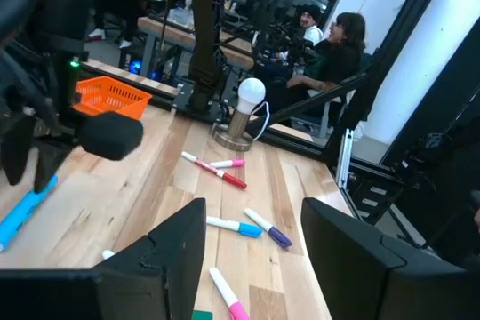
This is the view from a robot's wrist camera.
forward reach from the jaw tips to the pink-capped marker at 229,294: 14.8 cm
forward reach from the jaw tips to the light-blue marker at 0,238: 13.5 cm
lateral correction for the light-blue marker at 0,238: left
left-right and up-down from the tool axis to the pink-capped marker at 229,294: 1.1 cm to the left, then 18.6 cm down
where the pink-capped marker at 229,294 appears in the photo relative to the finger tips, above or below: below
